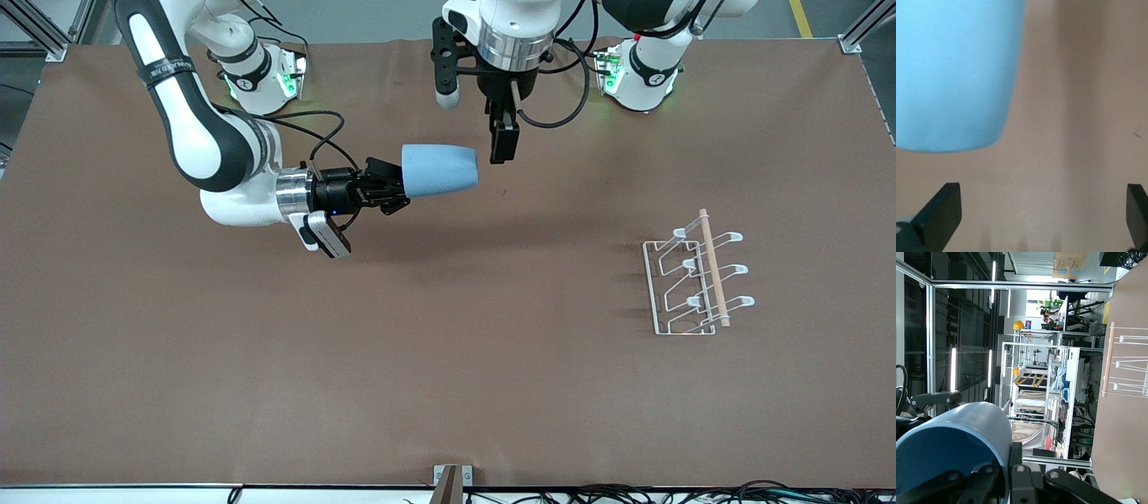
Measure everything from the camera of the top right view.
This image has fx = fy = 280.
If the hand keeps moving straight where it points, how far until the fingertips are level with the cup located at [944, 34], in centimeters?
Roughly 1.9 centimeters ahead of the tips.
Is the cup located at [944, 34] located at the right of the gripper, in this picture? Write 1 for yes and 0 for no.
0
